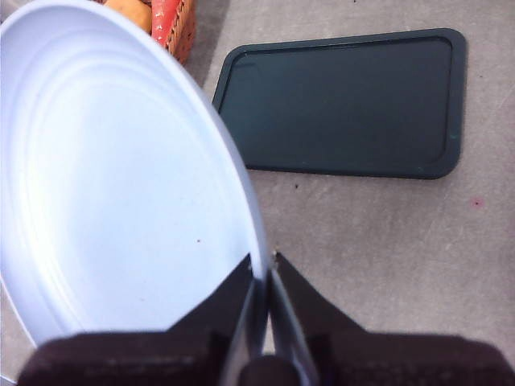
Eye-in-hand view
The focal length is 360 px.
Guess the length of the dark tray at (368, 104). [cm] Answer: Probably 27.0 cm.
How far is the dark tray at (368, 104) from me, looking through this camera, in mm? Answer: Depth: 374 mm.
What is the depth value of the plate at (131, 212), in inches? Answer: Approximately 7.2 in.
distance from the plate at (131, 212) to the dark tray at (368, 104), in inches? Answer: It comes to 11.0 in.
